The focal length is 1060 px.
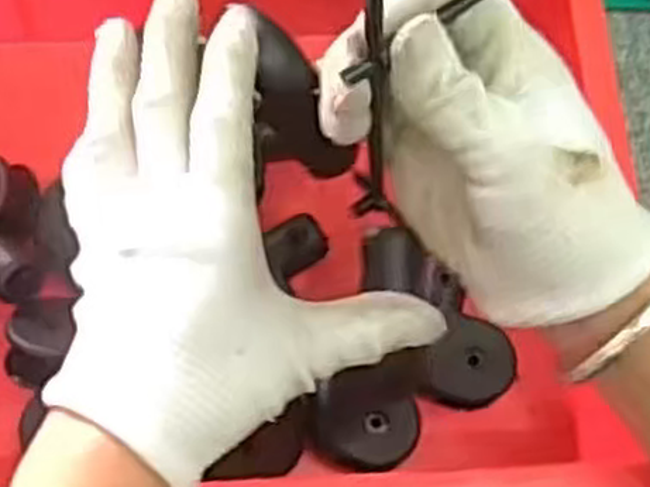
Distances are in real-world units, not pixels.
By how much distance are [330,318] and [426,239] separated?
48mm

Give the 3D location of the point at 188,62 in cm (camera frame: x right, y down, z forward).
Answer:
(-4.7, -6.2, 36.2)

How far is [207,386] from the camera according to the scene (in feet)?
1.103

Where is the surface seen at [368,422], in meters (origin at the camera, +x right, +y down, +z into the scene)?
(0.019, 0.078, 0.465)

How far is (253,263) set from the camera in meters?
0.348

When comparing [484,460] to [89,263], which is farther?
[484,460]

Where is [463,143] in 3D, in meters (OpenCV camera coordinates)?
(0.043, -0.031, 0.329)

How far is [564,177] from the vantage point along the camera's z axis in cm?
32.7

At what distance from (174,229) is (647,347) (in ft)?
0.518

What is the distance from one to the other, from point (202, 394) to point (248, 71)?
109mm

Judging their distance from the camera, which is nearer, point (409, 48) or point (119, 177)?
point (409, 48)

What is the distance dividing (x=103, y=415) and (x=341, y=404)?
0.503ft

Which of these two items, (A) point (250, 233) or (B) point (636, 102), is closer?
(A) point (250, 233)

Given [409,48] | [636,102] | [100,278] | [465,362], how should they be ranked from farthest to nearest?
[636,102], [465,362], [100,278], [409,48]

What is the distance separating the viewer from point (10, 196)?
0.472m

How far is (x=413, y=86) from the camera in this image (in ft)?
1.072

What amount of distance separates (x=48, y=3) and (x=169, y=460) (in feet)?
0.855

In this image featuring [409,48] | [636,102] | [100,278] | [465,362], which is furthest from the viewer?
[636,102]

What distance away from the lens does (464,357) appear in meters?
0.473

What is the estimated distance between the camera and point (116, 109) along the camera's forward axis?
0.371 m

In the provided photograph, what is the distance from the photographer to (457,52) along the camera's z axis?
0.340 metres

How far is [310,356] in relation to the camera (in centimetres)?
35.2

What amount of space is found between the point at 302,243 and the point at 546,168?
18.1cm
